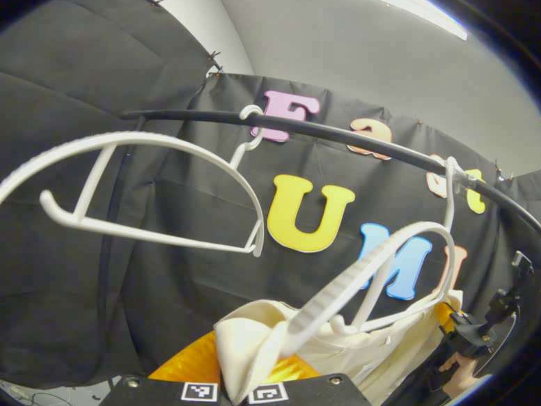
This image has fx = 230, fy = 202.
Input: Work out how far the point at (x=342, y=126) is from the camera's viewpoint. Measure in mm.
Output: It's about 962mm away.
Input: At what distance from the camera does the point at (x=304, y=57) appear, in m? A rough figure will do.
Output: Roughly 1.87m.
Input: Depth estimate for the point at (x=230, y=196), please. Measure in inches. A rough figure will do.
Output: I'd say 31in.
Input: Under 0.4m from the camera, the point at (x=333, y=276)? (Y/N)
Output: N.
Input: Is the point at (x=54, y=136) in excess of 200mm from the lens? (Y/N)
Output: Y.
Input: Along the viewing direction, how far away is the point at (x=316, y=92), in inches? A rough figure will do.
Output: 40in, roughly.
